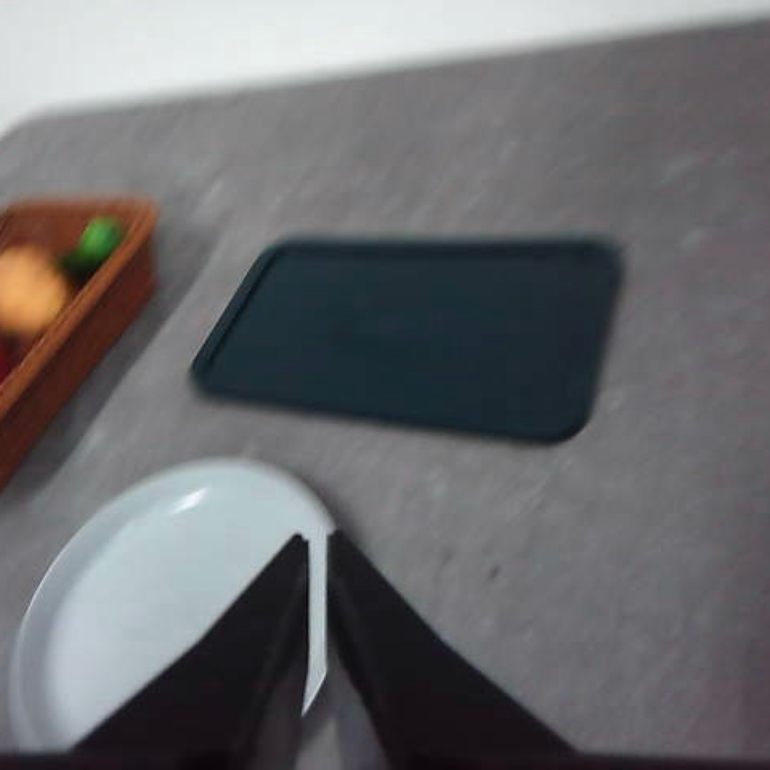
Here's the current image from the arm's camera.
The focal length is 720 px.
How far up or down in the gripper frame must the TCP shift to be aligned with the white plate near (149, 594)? Down 18.3cm.
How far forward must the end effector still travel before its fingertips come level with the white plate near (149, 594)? Roughly 22.8cm.
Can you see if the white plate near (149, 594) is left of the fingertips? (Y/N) Y.
